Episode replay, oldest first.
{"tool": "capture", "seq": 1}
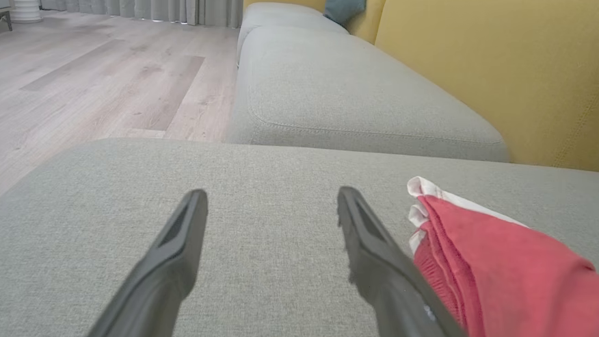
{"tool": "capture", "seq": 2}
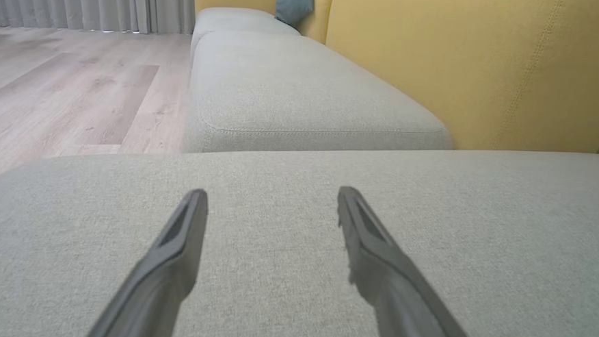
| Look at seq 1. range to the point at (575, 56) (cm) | 63.2 |
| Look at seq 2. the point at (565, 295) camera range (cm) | 27.5 |
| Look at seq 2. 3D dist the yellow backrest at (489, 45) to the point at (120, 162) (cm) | 71.9 |
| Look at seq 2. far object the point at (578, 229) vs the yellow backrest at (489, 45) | yellow backrest at (489, 45) |
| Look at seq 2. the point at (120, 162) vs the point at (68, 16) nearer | point at (120, 162) |
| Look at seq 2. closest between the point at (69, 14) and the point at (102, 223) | point at (102, 223) |
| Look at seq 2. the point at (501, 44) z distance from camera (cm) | 67.4 |
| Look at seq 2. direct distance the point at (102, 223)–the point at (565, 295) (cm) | 39.2 |
